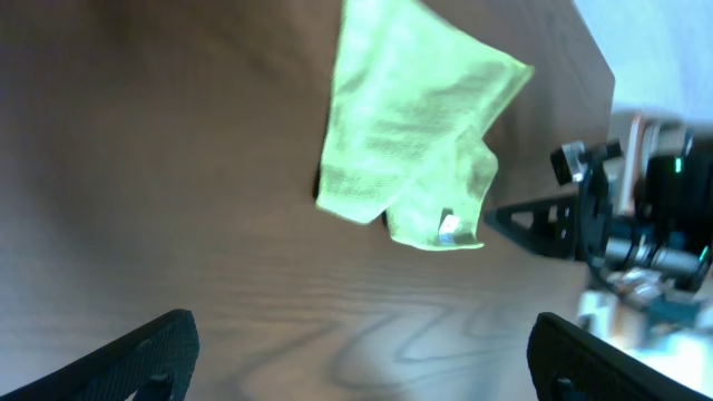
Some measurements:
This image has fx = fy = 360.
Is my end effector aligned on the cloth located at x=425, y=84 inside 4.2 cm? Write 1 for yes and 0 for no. 0
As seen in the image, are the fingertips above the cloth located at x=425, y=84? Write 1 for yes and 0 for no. 0
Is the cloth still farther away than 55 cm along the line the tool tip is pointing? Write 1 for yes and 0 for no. 0
